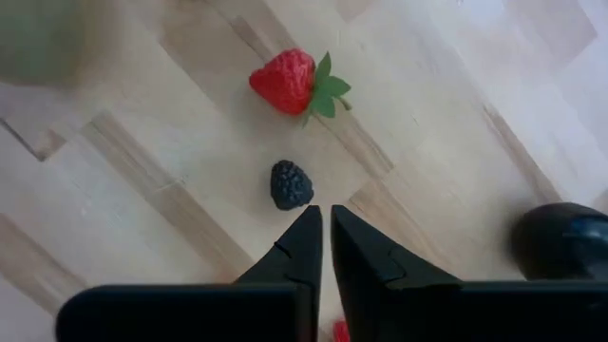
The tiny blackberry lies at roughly 16.3 cm from the camera.
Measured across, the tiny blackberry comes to 2.1 cm.
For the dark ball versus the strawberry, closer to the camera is the strawberry.
